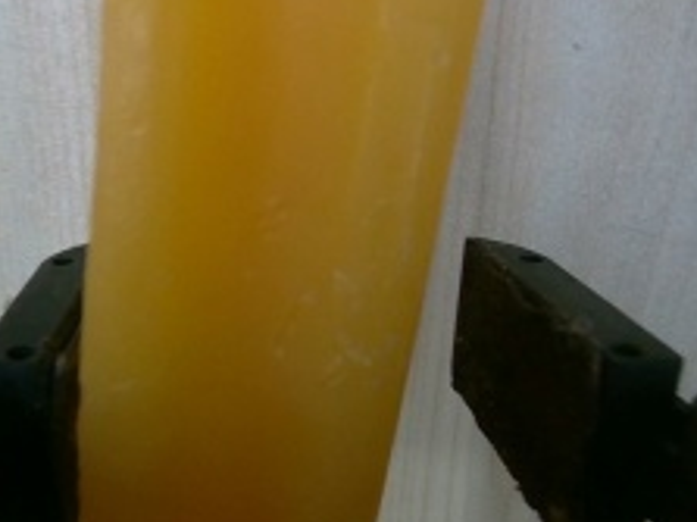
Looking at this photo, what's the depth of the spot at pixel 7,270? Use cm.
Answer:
about 12.2 cm
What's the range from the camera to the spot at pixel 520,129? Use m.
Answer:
about 0.123 m
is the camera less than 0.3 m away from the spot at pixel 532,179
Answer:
yep
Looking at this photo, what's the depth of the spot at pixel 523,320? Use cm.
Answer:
about 8.8 cm
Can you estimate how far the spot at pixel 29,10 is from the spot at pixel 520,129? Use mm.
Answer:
about 87 mm
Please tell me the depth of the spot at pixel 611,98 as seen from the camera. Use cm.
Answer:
about 12.3 cm
